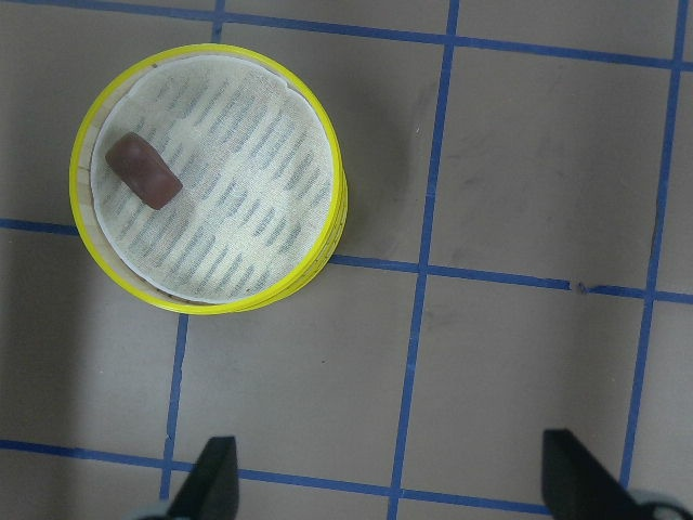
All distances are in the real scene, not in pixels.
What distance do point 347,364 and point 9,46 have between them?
1.615 feet

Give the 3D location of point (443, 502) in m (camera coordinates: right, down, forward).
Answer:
(0.096, 0.260, 0.528)

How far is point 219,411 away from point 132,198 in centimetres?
24.0

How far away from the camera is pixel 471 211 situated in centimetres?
52.1

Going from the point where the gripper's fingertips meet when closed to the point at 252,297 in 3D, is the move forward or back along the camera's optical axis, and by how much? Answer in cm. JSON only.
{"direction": "forward", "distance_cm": 23.7}

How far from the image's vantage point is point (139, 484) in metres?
0.535

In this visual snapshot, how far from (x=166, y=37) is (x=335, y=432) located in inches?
17.79

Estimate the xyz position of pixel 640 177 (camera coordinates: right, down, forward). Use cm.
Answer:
(29.7, -8.2, 51.7)

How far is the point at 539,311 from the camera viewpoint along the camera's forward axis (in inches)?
20.56

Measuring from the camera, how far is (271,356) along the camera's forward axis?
1.735 ft

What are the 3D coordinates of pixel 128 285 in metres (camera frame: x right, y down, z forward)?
(-0.181, 0.023, 0.403)

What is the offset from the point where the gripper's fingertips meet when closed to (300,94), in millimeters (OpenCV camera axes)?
(-54, -194, 255)

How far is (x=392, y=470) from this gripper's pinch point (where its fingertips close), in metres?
0.406

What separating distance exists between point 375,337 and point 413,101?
0.249m

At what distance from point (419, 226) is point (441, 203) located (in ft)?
0.110

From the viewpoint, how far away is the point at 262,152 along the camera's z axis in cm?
43.4

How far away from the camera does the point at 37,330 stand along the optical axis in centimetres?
53.4

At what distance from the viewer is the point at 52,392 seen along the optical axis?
53.5 cm

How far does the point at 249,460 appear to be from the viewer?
1.745ft

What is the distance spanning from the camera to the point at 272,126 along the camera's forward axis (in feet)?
1.421

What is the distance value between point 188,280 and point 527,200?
344 millimetres

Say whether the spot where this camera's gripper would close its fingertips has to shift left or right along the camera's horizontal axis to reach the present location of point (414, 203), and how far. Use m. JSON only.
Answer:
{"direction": "right", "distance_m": 0.053}

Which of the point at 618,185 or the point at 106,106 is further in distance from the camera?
the point at 618,185

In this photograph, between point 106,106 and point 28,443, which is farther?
point 28,443
